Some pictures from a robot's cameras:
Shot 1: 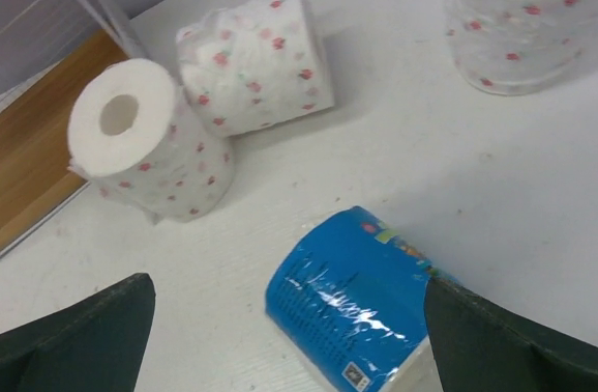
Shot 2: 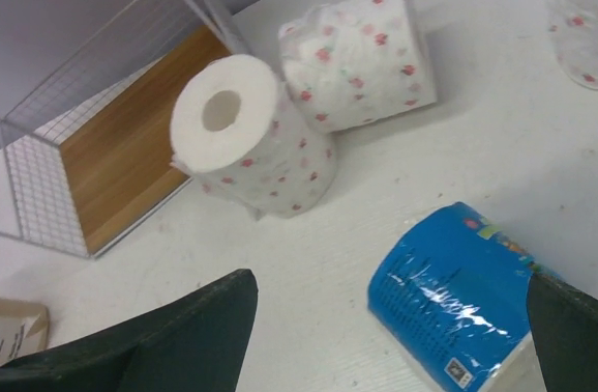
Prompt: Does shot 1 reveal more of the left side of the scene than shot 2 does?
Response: no

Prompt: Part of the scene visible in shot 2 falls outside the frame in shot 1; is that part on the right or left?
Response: left

